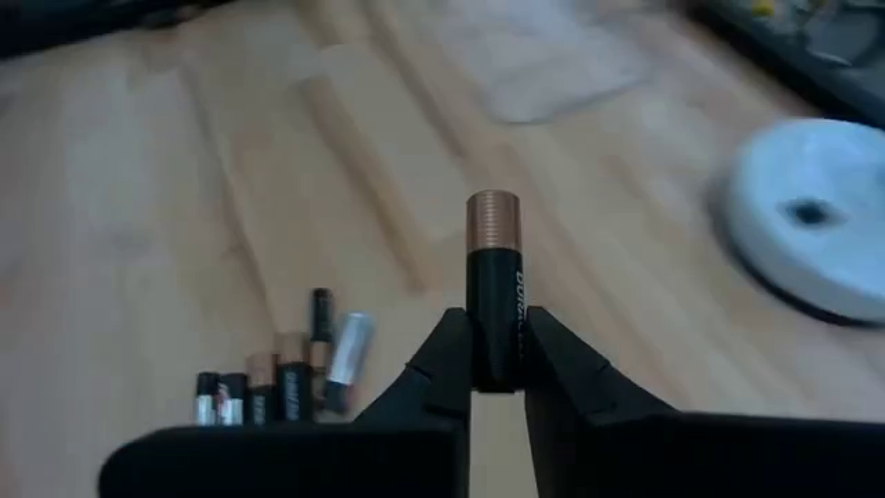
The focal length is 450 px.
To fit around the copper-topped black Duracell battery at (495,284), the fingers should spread 13 millimetres.
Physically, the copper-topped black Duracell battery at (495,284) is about 46 millimetres in length.
